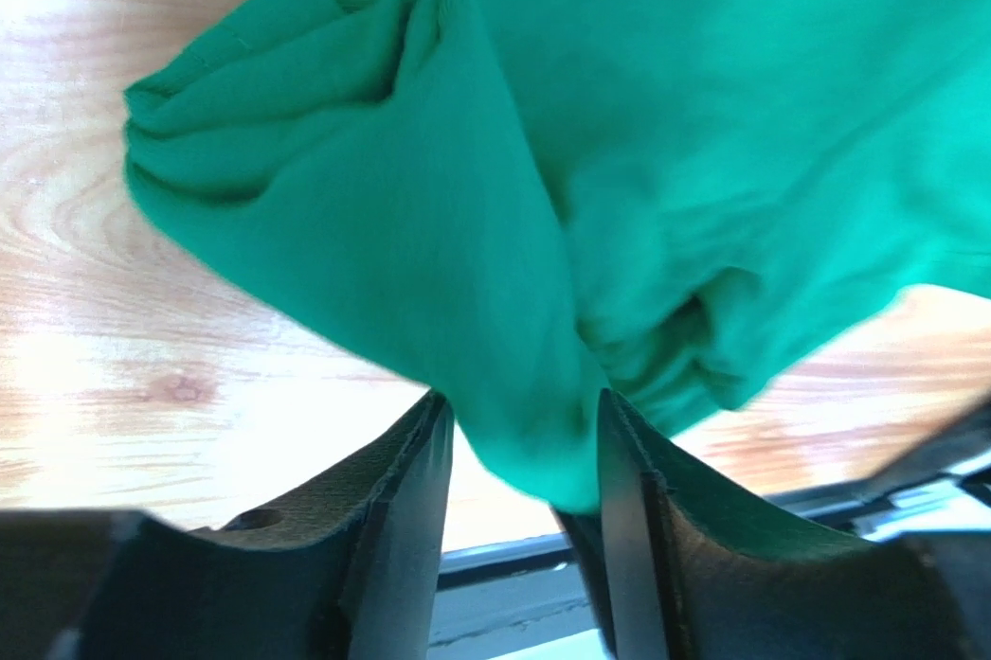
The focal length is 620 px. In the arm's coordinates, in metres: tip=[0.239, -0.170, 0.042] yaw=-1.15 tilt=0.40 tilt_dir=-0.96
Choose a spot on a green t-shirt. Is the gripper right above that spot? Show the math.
Green t-shirt: pixel (484, 234)
Where the gripper would land: (506, 364)
Offset right in the image ≈ -0.001 m
Offset up in the image ≈ 0.034 m
Image right, in the arm's axes = (cos(yaw), sin(yaw)) = (cos(-1.15), sin(-1.15)) = (0.408, -0.913)
Image up, in the arm's axes = (-sin(yaw), cos(yaw)) = (0.913, 0.408)
Move = offset right · image right + offset up · image up = -0.001 · (0.408, -0.913) + 0.034 · (0.913, 0.408) = (0.031, 0.015) m
Goal = tip + move = (0.239, -0.170) + (0.031, 0.015) = (0.270, -0.155) m
Distance to move = √(0.031² + 0.015²) = 0.034 m
Lined up (within 0.02 m)? 0.034 ≥ 0.02, so no
